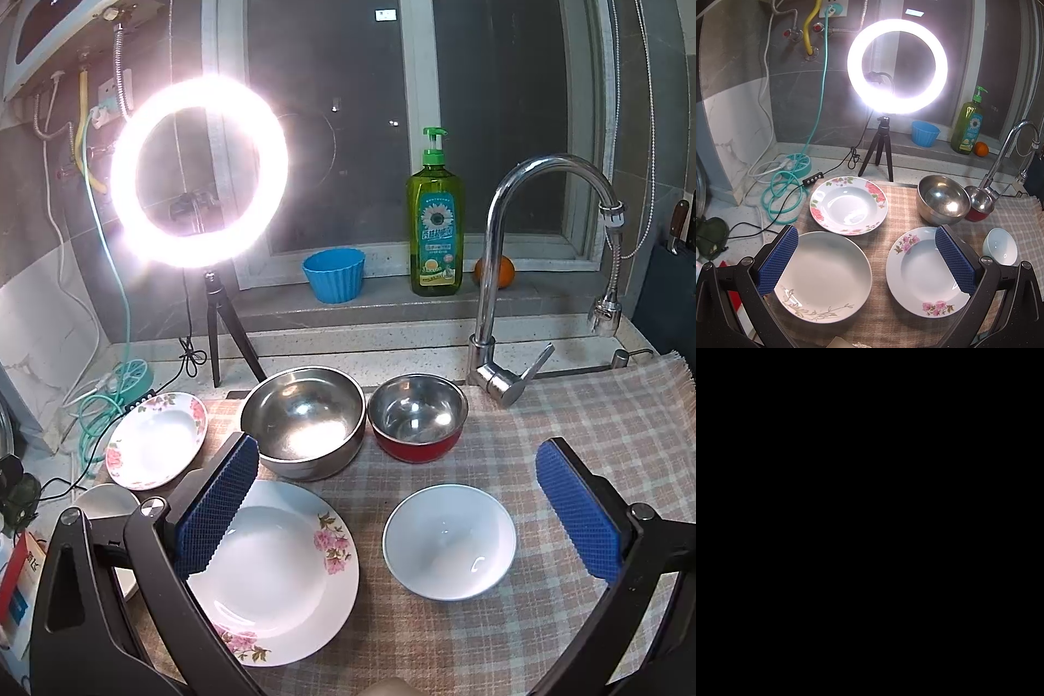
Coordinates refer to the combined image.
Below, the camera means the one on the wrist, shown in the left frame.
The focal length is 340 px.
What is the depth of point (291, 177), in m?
0.561
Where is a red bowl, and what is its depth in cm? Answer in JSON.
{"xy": [417, 419], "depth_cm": 40.0}
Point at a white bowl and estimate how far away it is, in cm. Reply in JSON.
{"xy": [450, 541], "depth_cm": 27.0}
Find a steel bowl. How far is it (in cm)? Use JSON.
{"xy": [306, 428], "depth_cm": 38.3}
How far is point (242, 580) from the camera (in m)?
0.235
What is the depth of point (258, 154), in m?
0.349
